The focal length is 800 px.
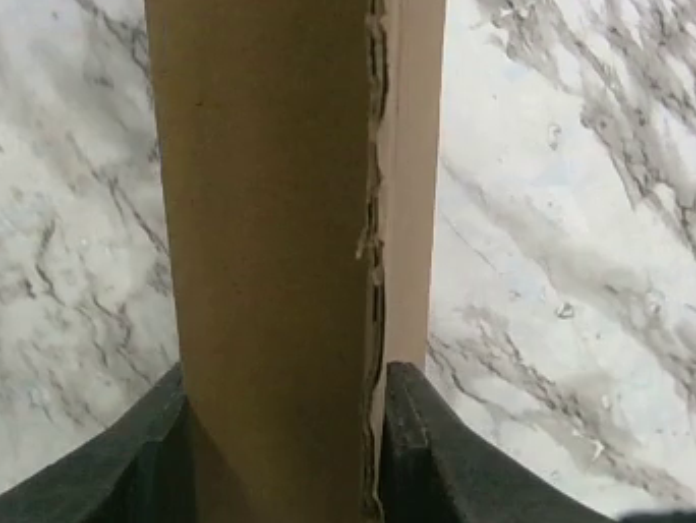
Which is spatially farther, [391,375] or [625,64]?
[625,64]

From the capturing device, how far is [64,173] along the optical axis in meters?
0.296

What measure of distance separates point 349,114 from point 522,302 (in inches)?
10.07

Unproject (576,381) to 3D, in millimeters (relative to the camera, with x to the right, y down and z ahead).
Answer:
(95, 50, 336)

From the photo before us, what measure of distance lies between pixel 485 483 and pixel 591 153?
0.300m

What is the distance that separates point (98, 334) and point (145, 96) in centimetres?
9.5

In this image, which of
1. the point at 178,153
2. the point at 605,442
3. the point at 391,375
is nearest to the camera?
the point at 178,153

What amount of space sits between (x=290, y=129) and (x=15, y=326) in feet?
0.712

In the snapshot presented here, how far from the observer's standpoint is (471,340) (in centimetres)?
32.6

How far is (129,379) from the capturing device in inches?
11.26

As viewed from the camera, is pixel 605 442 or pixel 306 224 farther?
pixel 605 442

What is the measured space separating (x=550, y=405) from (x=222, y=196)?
0.844 feet

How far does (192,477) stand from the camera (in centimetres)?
11.9

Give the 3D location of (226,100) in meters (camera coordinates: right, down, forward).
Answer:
(-0.015, -0.019, 0.096)

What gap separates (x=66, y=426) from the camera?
10.88 inches

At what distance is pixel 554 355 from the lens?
0.335 meters

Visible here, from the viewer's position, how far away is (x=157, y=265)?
29.8cm

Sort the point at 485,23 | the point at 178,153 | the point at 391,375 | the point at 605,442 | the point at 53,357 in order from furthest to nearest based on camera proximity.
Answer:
the point at 485,23 > the point at 605,442 > the point at 53,357 > the point at 391,375 > the point at 178,153

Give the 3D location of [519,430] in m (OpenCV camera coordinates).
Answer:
(0.069, 0.068, 0.323)

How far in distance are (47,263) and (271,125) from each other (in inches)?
8.49

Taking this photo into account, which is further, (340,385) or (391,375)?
(391,375)

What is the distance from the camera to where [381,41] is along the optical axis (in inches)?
3.54

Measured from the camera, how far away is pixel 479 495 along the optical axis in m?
0.084
